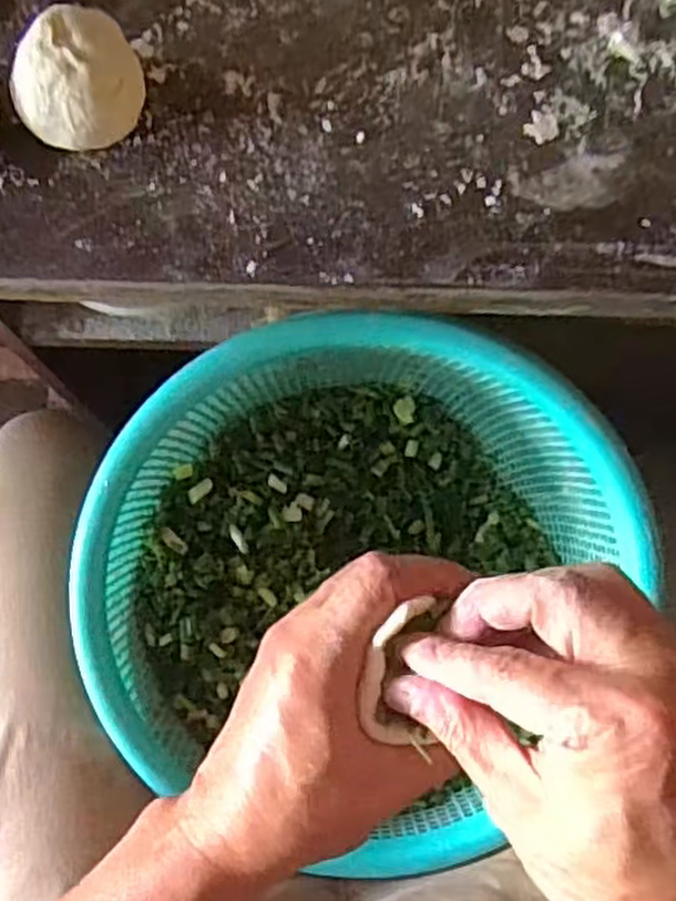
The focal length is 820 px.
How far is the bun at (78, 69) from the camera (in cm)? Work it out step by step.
Edge pixels: (77, 4), (77, 152)
Real size ≈ 5.7 cm
Size in the image = 152 − 4 = 148 px
Depth = focal length × real size ÷ size in the image = 820 × 5.7 ÷ 148 = 31.6 cm
